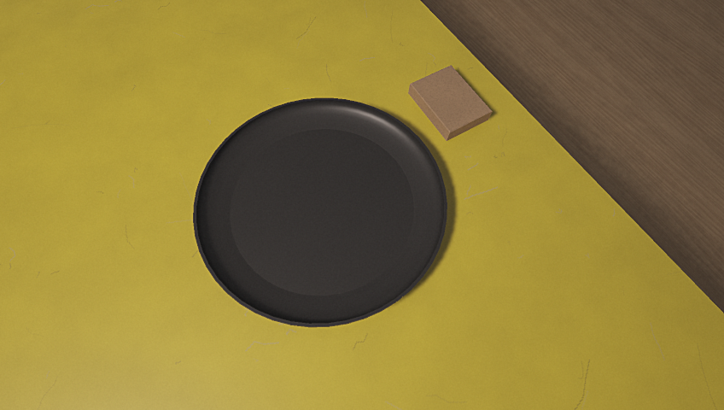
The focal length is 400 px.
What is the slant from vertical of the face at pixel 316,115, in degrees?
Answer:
~69 degrees
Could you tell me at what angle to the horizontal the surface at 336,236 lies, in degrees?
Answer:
~0 degrees
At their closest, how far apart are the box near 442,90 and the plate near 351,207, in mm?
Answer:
~27 millimetres
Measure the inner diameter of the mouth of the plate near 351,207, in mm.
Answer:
~193 millimetres
